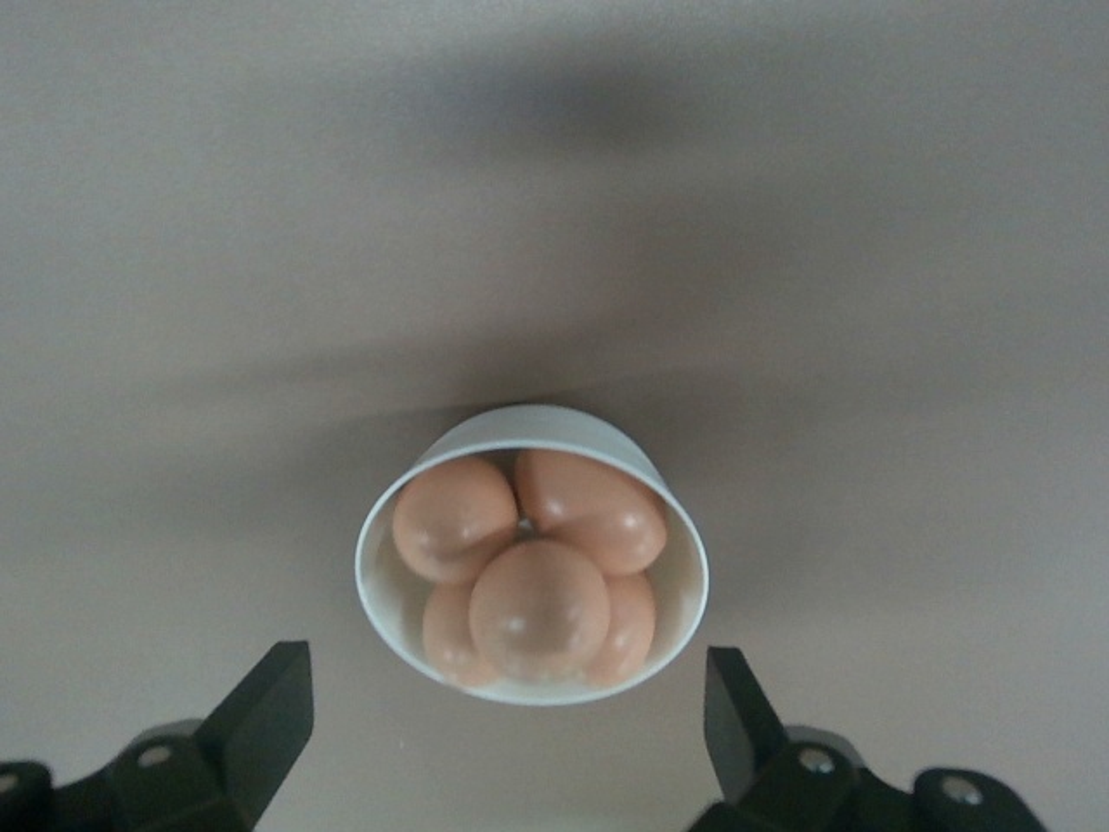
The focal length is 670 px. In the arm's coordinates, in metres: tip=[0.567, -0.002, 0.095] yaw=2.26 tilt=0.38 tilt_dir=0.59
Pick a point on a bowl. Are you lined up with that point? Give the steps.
Bowl: pixel (517, 423)
Spot straight below the gripper: (530, 511)
Offset right in the picture ≈ -0.005 m
Offset up in the picture ≈ 0.022 m
Picture right, in the arm's axes = (cos(yaw), sin(yaw)) = (cos(2.26), sin(2.26)) = (-0.636, 0.772)
Picture up, in the arm's axes = (-sin(yaw), cos(yaw)) = (-0.772, -0.636)
Move = offset right × picture right + offset up × picture up = -0.005 × (-0.636, 0.772) + 0.022 × (-0.772, -0.636) = (-0.014, -0.018) m
New position = tip + move = (0.567, -0.002) + (-0.014, -0.018) = (0.553, -0.020) m
Distance to move = √((-0.014)² + (-0.018)²) = 0.023 m
Lined up (within 0.02 m)? 0.023 ≥ 0.02, so no
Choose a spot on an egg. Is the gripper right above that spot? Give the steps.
Egg: pixel (579, 501)
Spot straight below the gripper: (530, 511)
Offset right in the picture ≈ 0.016 m
Offset up in the picture ≈ 0.004 m
Picture right, in the arm's axes = (cos(yaw), sin(yaw)) = (cos(2.26), sin(2.26)) = (-0.636, 0.772)
Picture up, in the arm's axes = (-sin(yaw), cos(yaw)) = (-0.772, -0.636)
Move = offset right × picture right + offset up × picture up = 0.016 × (-0.636, 0.772) + 0.004 × (-0.772, -0.636) = (-0.013, 0.010) m
New position = tip + move = (0.567, -0.002) + (-0.013, 0.010) = (0.554, 0.008) m
Distance to move = √((-0.013)² + 0.010²) = 0.016 m
Lined up (within 0.02 m)? 0.016 < 0.02, so yes
